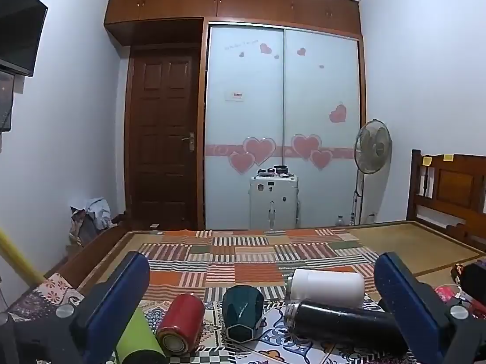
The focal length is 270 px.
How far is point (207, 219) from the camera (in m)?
2.384
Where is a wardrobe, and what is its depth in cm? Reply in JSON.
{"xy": [284, 123], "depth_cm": 239.4}
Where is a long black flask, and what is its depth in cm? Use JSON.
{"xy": [345, 326], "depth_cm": 34.6}
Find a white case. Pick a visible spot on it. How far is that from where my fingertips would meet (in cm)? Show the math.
Where the fingertips would meet: pixel (261, 247), depth ≈ 13.1 cm
White case: pixel (273, 201), depth ≈ 204.7 cm
Ahead = object depth - fingertip depth = 204.7 - 13.1 = 191.6 cm
Right of the fingertips ≈ 8.7 cm
Down from the fingertips ≈ 15.3 cm
Total distance = √(ahead² + right² + down²) = √(191.6² + 8.7² + 15.3²) = 192.4 cm
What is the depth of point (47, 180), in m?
1.367
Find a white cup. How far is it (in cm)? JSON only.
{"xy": [328, 286], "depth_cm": 43.6}
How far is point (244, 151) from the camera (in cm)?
237.7
